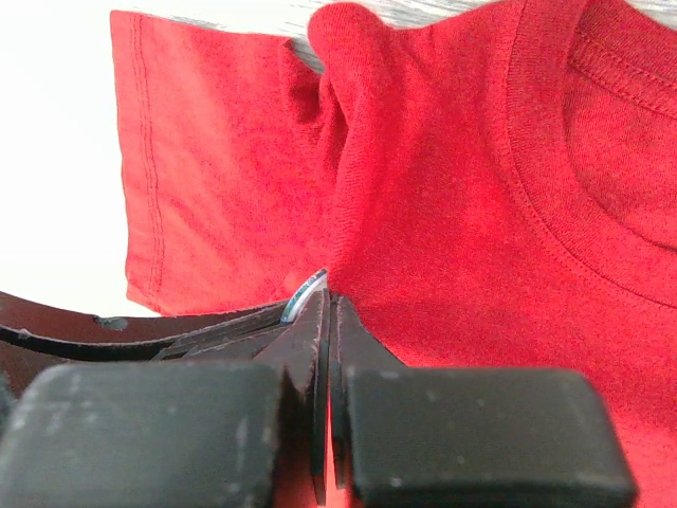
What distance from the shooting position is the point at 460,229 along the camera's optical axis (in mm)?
154

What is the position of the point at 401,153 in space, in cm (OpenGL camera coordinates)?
(2.2, 3.5, -14.8)

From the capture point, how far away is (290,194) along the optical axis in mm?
219

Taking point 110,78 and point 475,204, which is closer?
point 475,204

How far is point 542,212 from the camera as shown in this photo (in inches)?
5.96

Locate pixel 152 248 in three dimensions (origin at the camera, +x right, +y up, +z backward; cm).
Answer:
(-12.8, 0.4, -28.1)

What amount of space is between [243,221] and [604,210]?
0.177 metres

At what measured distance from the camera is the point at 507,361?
158 mm

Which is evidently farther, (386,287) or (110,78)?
(110,78)

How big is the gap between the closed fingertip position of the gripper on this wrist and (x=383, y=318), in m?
0.019

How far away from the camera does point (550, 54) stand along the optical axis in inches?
5.58

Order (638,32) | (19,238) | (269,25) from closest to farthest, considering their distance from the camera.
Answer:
1. (638,32)
2. (269,25)
3. (19,238)

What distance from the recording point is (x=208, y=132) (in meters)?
0.234

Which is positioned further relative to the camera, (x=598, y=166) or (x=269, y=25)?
(x=269, y=25)

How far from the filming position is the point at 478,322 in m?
0.156

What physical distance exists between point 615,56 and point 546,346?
106 millimetres

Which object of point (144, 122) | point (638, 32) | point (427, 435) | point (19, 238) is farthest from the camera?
point (19, 238)

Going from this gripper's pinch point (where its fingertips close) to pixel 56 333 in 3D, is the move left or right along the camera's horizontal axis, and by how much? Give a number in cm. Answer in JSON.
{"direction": "left", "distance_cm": 6.3}

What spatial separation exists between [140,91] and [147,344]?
0.641 feet

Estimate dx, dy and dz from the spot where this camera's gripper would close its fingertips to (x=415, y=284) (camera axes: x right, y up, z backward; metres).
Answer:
(0.030, 0.007, -0.003)

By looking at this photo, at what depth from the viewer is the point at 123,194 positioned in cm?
28.0

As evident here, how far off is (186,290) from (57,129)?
0.494ft

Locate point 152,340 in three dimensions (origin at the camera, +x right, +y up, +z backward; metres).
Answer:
(-0.052, -0.024, -0.115)

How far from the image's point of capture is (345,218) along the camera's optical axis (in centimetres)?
13.9

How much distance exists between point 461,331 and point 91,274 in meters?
0.292

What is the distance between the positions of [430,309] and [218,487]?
0.422 ft

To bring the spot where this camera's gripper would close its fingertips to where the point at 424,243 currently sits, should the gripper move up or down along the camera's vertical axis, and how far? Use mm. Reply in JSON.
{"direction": "up", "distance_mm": 22}
